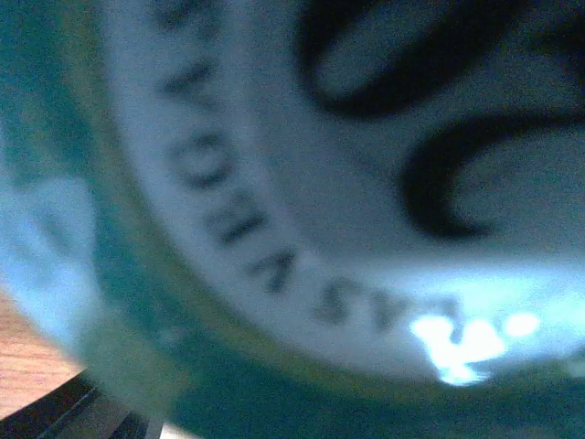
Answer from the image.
What is the depth value of the surface at (38, 364)? Tell me briefly.
The camera depth at the surface at (38, 364) is 9.9 cm.

Checking: how far is the surface at (43, 379) from the surface at (33, 400)? Answer in a sentence.
The direct distance between the surface at (43, 379) and the surface at (33, 400) works out to 0.9 cm.

Give me the depth of the surface at (22, 349). Answer in a sentence.
From the look of it, the surface at (22, 349) is 9.7 cm from the camera.

